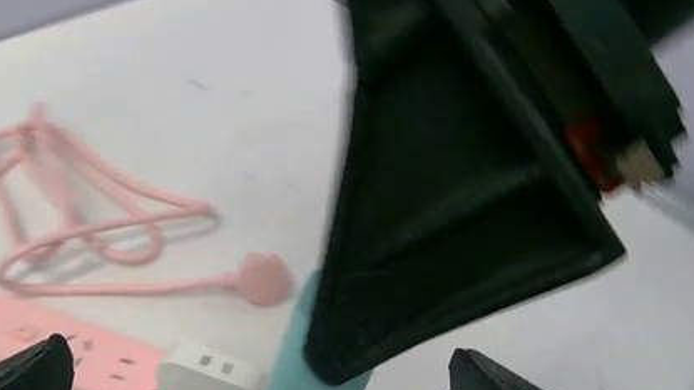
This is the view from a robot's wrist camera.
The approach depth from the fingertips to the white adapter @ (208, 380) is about 10 centimetres.
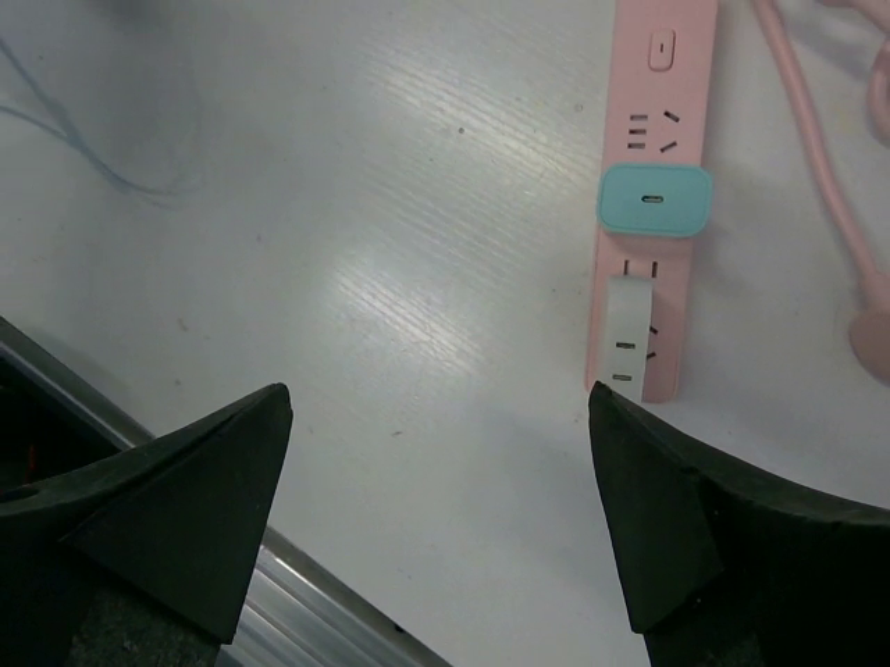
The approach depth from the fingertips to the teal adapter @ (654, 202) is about 10 centimetres.
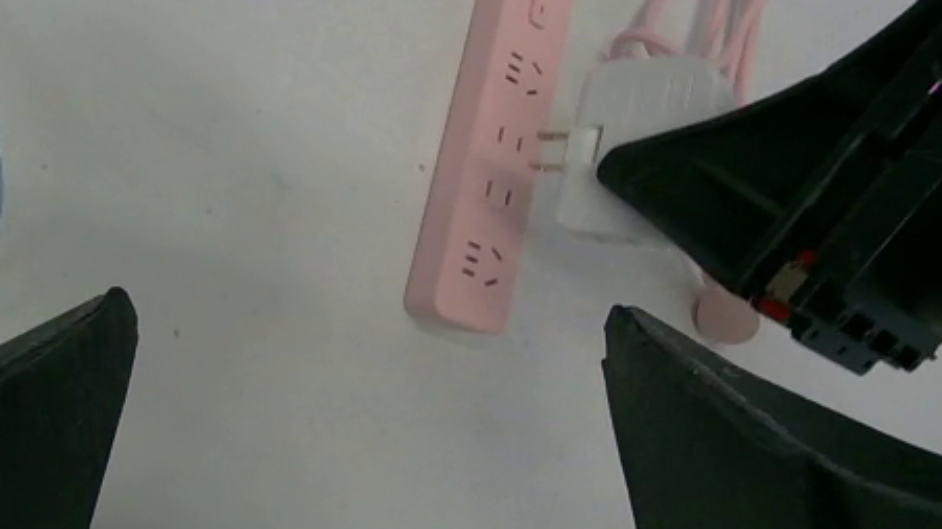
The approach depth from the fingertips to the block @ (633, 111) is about 13 centimetres.
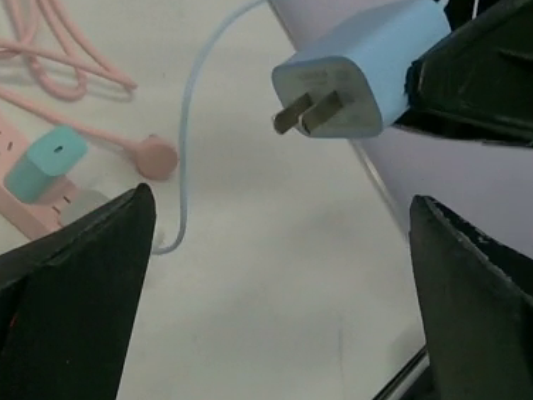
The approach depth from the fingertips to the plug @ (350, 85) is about 3 centimetres.
